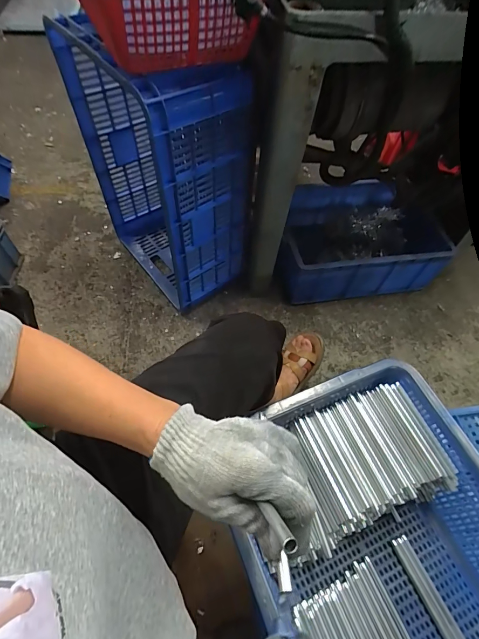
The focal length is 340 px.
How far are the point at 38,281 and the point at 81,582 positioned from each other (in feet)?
3.518

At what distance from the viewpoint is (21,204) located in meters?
1.288

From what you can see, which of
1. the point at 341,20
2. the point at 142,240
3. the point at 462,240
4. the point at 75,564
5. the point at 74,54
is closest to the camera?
the point at 75,564

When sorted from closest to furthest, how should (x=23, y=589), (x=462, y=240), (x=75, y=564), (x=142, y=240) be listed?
(x=23, y=589)
(x=75, y=564)
(x=462, y=240)
(x=142, y=240)

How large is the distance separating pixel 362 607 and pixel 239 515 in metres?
0.375

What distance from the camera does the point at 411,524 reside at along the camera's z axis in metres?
0.532

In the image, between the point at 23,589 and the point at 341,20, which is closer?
the point at 23,589

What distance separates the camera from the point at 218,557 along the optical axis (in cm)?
70.4

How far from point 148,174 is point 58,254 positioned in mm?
410

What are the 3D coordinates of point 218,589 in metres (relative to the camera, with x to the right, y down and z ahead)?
(-0.043, 0.543, 0.678)

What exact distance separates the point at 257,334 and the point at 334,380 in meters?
0.170

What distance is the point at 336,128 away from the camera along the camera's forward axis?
0.762m

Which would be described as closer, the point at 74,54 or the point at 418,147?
the point at 74,54

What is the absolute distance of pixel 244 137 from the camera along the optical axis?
2.208 feet

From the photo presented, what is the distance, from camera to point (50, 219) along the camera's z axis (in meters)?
1.258

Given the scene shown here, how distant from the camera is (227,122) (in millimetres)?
628

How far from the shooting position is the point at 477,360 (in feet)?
3.269

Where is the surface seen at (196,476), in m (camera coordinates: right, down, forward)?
(-0.032, 0.116, 0.249)

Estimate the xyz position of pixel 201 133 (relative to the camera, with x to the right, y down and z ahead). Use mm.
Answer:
(-69, -340, 615)

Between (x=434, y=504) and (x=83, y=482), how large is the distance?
54.0 cm

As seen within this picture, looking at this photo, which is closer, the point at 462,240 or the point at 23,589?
the point at 23,589

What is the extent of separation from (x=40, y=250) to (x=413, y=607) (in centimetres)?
132.3

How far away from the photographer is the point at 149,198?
1177 millimetres
